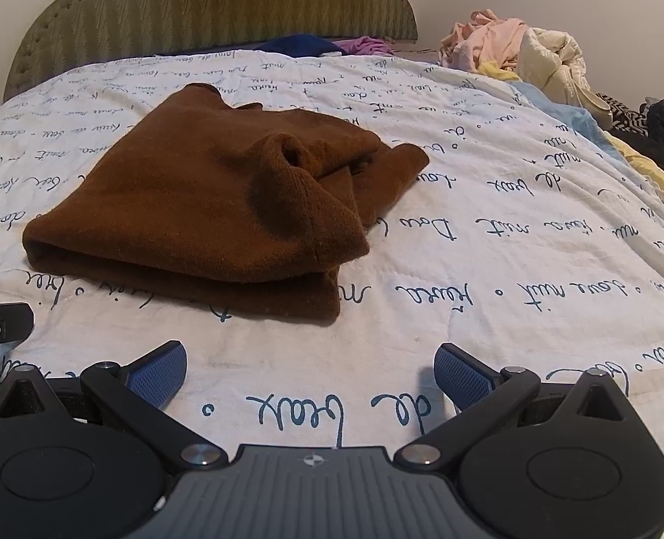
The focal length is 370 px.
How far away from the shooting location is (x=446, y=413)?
13.9 cm

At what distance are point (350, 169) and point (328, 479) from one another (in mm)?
227

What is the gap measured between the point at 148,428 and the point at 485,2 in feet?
7.67

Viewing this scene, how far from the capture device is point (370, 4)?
1.59 metres

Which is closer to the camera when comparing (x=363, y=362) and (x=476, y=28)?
(x=363, y=362)

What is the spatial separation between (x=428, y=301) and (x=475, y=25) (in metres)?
1.11

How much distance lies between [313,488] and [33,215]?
285mm

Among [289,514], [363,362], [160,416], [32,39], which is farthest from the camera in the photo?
[32,39]

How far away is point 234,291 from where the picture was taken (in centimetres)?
17.2

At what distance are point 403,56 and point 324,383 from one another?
4.884 ft

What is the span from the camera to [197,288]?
173 mm

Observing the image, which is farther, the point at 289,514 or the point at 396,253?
the point at 396,253

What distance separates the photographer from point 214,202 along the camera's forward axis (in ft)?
0.64

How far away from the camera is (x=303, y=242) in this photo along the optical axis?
0.16m

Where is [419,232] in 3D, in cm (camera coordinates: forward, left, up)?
(23.8, -5.7, 2.4)

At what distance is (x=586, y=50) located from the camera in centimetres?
135.9

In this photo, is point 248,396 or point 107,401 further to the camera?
point 248,396

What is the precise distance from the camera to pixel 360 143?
261 mm

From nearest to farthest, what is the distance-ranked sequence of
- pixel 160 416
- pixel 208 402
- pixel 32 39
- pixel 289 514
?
pixel 289 514, pixel 160 416, pixel 208 402, pixel 32 39

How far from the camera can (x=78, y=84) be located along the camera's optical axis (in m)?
0.50

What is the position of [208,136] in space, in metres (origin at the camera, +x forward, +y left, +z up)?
(0.257, 0.092, 0.100)

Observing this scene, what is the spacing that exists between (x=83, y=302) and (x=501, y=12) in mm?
2267

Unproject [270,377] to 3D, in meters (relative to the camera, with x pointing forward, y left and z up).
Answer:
(0.147, 0.025, -0.044)
